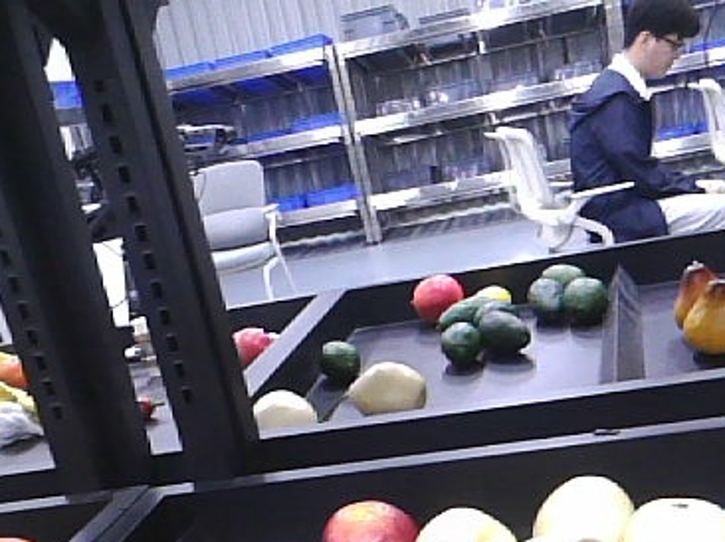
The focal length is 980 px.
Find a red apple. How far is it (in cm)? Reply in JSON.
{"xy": [436, 293], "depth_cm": 153.7}
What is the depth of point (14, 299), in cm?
87.9
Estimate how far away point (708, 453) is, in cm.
79.2
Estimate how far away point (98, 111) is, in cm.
80.6
